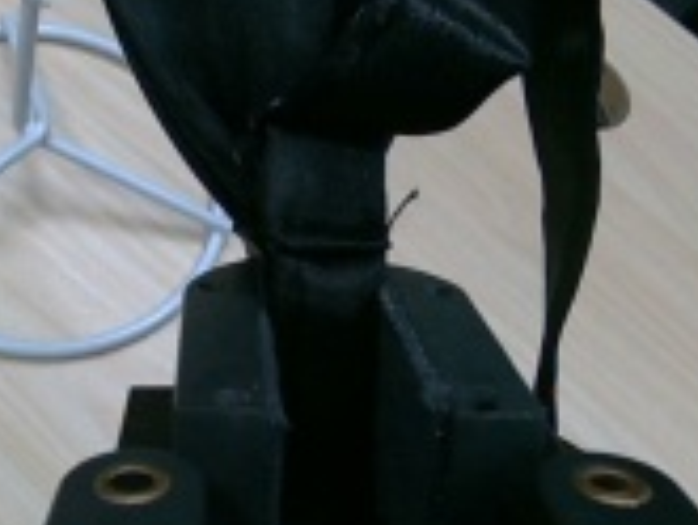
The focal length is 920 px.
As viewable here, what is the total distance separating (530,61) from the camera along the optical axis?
0.09 metres

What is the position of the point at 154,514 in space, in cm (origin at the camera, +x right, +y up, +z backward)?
(-1.5, -1.9, -6.8)

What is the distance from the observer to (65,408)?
0.936 feet

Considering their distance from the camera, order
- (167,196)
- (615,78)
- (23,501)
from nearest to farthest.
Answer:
1. (23,501)
2. (167,196)
3. (615,78)

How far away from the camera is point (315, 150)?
96 millimetres

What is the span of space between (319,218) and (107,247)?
0.24m

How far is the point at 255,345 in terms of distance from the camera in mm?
88

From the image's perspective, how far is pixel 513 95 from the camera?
0.43m

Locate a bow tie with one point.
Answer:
(336, 10)

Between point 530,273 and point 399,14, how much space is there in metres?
0.30

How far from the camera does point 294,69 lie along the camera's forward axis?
95 mm

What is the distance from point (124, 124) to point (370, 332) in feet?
0.88

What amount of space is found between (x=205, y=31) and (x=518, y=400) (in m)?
0.05

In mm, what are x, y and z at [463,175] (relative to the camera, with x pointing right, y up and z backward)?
(46, 36, -394)

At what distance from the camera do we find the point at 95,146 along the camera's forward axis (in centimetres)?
33.5

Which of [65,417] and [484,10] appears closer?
[484,10]

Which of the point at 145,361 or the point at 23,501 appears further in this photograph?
the point at 145,361

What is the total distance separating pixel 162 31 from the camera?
0.318ft
